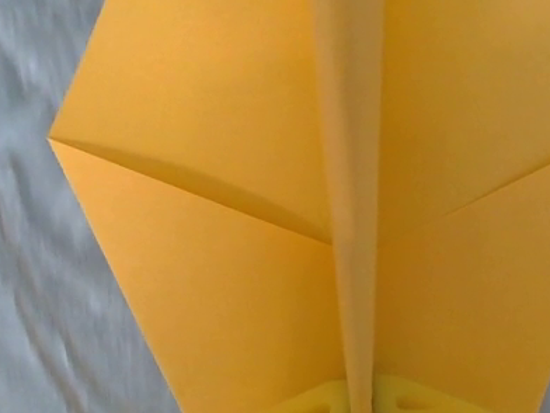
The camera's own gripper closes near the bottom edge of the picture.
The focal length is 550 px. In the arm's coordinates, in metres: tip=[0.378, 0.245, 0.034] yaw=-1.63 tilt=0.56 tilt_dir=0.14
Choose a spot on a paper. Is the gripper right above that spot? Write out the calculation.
Paper: pixel (347, 129)
Spot straight below the gripper: (373, 381)
Gap right in the picture: about 0.000 m
Gap up in the picture: about 0.044 m
Picture right, in the arm's axes = (cos(yaw), sin(yaw)) = (cos(-1.63), sin(-1.63)) = (-0.059, -0.998)
Picture up, in the arm's axes = (-sin(yaw), cos(yaw)) = (0.998, -0.059)
Move = gap right * picture right + gap up * picture up = 0.000 * (-0.059, -0.998) + 0.044 * (0.998, -0.059) = (0.044, -0.003) m
New position = tip + move = (0.378, 0.245) + (0.044, -0.003) = (0.422, 0.242) m
Length of the move = sqrt(0.044^2 + (-0.003)^2) = 0.044 m
Lined up (within 0.02 m)? 0.044 >= 0.02, so no
